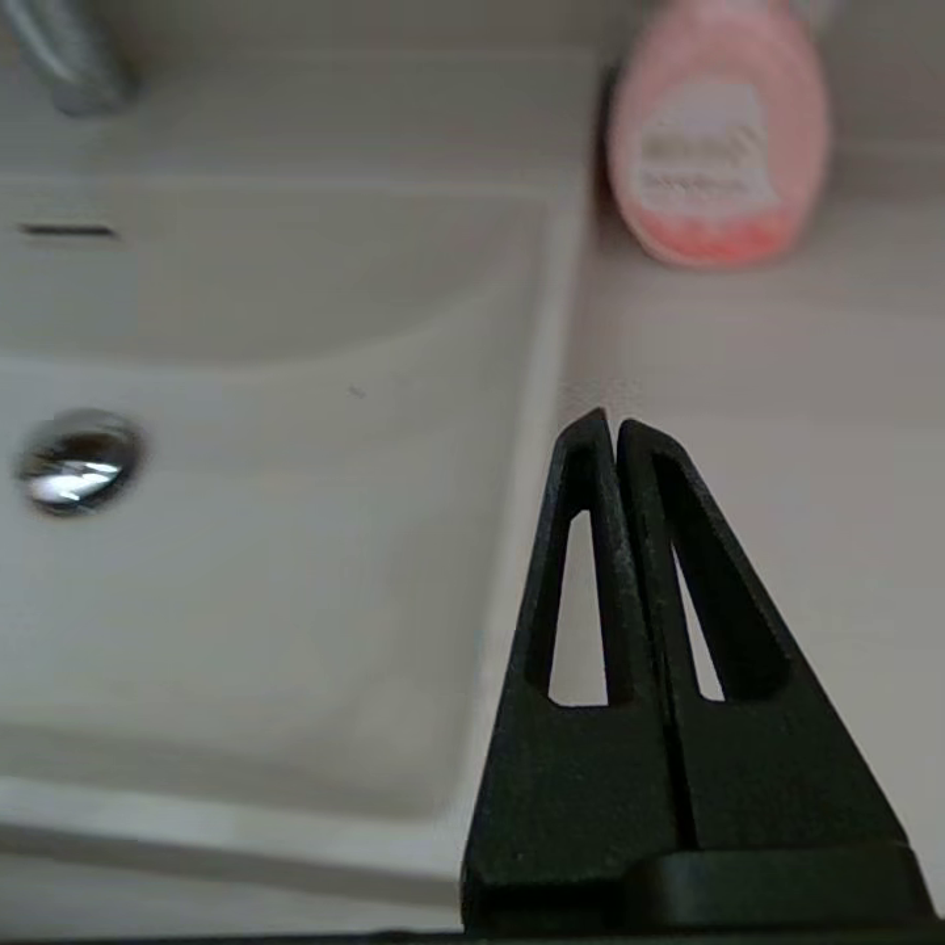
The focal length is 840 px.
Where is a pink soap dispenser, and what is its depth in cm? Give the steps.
Location: (718, 139)
Opposite edges: (608, 134), (828, 134)
Size in pixels = 828 - 608 = 220 px
Real size ≈ 10.5 cm
Distance = focal length · real size / size in pixels = 840 · 10.5 / 220 = 40.1 cm
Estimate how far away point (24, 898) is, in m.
0.34
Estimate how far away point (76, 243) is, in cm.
48.2
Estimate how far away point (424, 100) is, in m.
0.47
